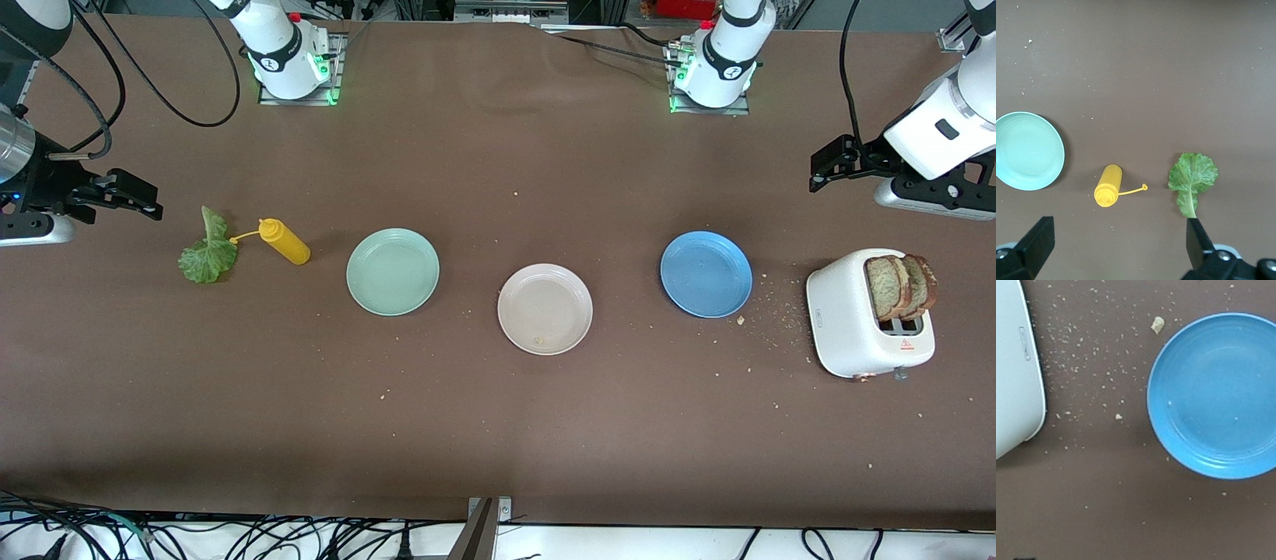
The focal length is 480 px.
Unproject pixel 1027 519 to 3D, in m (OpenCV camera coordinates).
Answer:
(-0.136, 0.127, 0.644)

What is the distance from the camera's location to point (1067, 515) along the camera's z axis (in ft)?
2.085

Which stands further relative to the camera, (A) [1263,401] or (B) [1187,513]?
(B) [1187,513]

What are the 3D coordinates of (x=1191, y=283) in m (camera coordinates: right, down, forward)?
(0.065, -0.160, 0.545)

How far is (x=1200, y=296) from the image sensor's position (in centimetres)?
54.7

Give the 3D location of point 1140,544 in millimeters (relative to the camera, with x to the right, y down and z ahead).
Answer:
(8, 160, 632)

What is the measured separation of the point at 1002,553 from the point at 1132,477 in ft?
0.659

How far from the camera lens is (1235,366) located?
0.554 metres

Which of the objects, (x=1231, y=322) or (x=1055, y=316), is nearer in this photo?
(x=1231, y=322)

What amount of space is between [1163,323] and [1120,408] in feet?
0.380

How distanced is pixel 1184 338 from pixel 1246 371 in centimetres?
8.4

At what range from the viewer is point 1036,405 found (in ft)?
1.821

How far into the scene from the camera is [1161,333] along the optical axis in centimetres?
56.4

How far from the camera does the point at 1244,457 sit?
22.56 inches

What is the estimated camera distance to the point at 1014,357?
0.509m

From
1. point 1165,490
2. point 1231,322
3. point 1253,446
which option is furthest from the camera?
point 1165,490

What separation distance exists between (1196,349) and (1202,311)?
0.151 feet

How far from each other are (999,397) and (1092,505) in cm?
22.2

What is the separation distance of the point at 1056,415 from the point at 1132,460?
0.108m

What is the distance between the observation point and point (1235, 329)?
1.764 ft

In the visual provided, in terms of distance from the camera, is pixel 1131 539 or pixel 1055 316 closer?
pixel 1055 316

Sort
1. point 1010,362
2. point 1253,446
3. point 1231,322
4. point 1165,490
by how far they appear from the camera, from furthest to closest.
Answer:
point 1165,490, point 1253,446, point 1231,322, point 1010,362

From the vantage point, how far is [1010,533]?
0.652 meters
